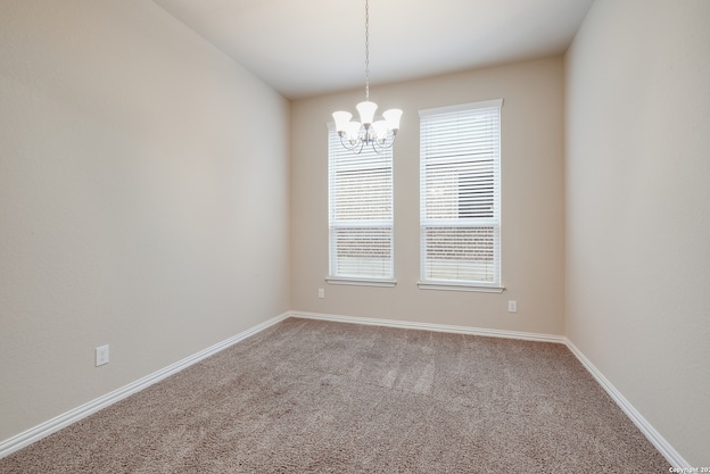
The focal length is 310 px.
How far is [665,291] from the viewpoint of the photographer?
157 cm

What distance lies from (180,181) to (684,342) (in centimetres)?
336

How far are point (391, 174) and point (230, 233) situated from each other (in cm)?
196

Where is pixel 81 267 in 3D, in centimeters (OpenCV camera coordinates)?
(-171, 19, 191)

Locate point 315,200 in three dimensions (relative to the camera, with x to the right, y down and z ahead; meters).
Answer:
(-0.52, -0.48, 4.05)

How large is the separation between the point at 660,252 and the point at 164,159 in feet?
10.8

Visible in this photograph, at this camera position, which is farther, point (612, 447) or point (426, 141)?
point (426, 141)

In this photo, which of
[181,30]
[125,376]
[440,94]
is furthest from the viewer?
[440,94]

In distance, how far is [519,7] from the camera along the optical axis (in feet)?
8.07

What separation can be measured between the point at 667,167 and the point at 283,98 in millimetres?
3820

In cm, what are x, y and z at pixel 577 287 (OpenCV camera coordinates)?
(202, 46, 281)

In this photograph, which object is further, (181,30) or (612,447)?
(181,30)

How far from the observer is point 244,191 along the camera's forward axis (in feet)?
10.9

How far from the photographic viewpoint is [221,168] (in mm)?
3028

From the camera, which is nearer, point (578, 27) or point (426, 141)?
point (578, 27)

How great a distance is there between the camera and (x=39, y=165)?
5.63 feet

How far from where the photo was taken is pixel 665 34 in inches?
62.1

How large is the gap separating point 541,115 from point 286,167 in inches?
118

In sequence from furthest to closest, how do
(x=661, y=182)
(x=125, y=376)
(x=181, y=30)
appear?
1. (x=181, y=30)
2. (x=125, y=376)
3. (x=661, y=182)

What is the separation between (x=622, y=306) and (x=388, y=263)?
7.32 ft

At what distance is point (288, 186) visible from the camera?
163 inches

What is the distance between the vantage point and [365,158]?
386 cm

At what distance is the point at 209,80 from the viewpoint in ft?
9.46
